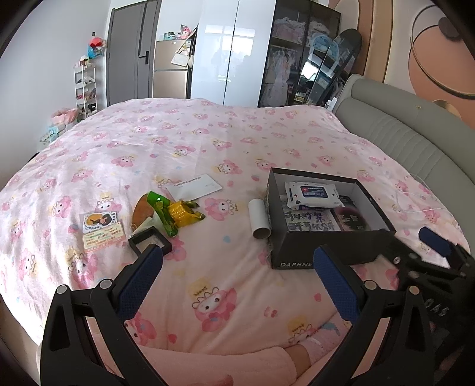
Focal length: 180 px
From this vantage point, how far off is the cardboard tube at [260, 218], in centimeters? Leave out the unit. 40.8
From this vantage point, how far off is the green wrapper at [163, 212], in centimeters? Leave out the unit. 38.1
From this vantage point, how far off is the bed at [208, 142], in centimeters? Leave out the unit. 72.2
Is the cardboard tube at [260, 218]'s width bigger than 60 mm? No
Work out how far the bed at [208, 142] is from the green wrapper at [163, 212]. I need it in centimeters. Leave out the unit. 42.6
